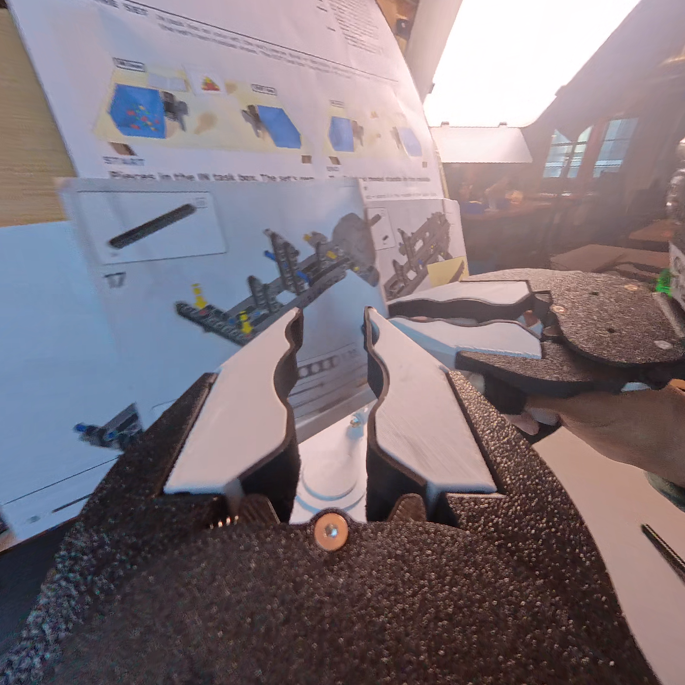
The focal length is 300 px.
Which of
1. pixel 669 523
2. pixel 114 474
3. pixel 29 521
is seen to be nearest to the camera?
pixel 114 474

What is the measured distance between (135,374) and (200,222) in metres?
0.083

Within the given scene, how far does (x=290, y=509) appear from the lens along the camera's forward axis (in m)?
0.286

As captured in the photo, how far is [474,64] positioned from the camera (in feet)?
1.345

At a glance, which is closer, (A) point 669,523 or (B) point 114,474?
(B) point 114,474

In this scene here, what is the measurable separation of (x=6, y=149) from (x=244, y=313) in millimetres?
115

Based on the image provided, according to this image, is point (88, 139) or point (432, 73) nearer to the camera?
point (88, 139)

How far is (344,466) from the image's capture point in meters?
0.337

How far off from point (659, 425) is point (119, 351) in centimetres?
28.6

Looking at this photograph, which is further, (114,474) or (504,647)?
(114,474)

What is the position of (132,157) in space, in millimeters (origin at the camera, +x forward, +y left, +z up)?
(146, 103, 91)

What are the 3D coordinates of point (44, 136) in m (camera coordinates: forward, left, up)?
(0.129, 0.130, 0.090)

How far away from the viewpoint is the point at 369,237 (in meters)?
0.212

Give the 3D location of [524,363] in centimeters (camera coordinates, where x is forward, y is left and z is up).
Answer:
(15.2, -9.2, -1.1)

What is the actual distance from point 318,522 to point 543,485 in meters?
0.049

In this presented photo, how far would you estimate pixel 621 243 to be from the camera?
2.155 m

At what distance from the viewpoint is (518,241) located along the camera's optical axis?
642 millimetres

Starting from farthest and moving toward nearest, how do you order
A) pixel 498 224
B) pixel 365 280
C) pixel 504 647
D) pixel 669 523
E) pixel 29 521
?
pixel 498 224, pixel 669 523, pixel 365 280, pixel 29 521, pixel 504 647

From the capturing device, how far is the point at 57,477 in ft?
0.422

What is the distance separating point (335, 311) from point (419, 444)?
0.431 ft

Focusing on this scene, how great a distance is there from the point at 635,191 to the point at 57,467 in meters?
4.792

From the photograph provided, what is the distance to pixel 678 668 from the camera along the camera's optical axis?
0.676 feet

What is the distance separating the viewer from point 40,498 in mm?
126
